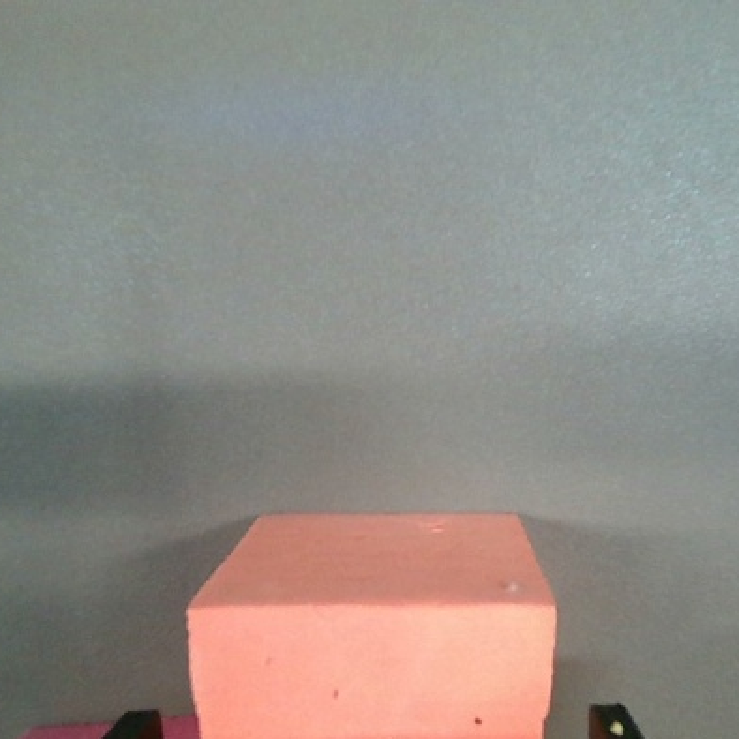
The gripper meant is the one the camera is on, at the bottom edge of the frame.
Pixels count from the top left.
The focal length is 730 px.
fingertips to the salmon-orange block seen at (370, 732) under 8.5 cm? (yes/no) yes
